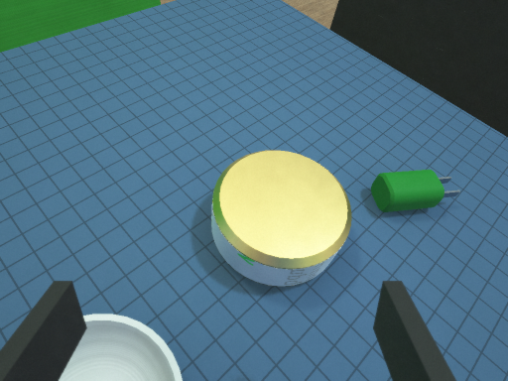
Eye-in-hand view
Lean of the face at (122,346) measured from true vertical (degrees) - 42 degrees
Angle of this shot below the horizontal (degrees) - 53 degrees
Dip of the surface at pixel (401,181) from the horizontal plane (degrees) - 1 degree
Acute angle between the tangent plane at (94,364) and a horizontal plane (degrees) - 22 degrees
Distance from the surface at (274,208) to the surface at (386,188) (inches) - 4 in
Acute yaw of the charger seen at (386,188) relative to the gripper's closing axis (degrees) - 11 degrees
